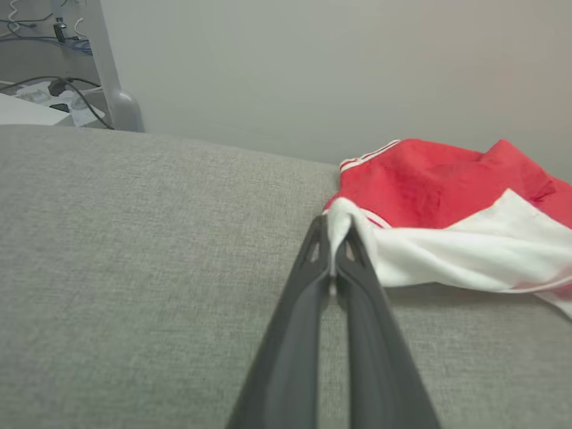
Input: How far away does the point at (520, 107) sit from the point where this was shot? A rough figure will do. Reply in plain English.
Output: Its depth is about 37 cm.
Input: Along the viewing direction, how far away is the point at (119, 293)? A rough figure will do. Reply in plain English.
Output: 14 cm, roughly.
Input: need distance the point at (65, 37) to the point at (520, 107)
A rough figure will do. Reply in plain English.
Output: About 137 cm apart.
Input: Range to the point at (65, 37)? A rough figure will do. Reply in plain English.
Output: Looks like 104 cm.
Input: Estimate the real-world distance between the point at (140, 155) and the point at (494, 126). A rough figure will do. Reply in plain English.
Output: ~46 cm
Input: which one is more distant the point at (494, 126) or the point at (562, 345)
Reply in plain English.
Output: the point at (494, 126)
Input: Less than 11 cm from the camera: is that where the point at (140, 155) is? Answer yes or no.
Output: No.
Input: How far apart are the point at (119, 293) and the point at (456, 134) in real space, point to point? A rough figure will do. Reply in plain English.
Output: Close to 47 cm.
